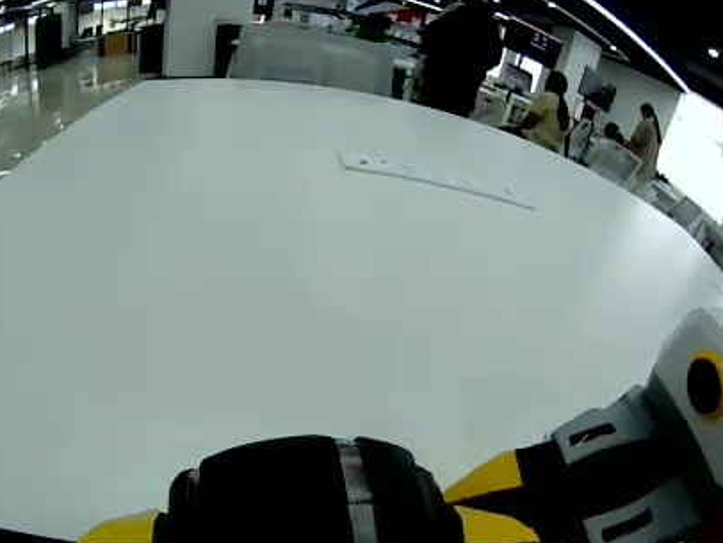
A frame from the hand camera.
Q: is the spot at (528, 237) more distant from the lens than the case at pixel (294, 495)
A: yep
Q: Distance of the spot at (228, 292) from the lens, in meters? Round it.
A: 0.24 m, roughly.
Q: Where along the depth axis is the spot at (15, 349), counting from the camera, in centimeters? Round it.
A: 15 cm, roughly.
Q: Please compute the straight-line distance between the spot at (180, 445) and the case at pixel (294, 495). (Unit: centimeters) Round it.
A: ~11 cm
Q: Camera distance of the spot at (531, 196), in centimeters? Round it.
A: The depth is 58 cm.
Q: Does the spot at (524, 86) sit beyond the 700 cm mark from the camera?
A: nope
